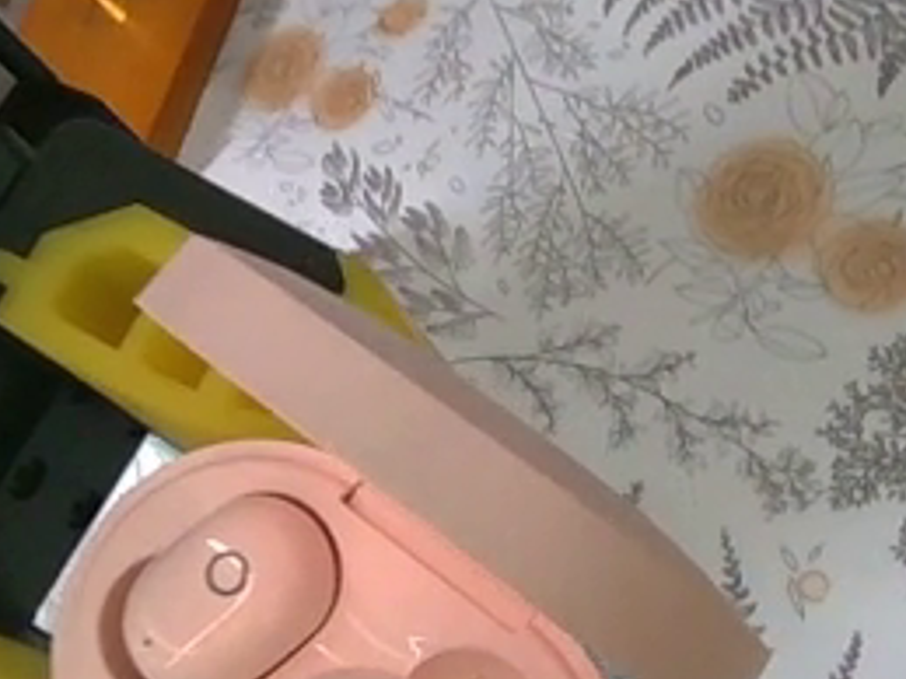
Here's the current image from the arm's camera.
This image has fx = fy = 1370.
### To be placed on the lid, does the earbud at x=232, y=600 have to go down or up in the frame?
up

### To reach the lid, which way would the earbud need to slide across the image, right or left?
right

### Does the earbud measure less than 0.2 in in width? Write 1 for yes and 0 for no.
0

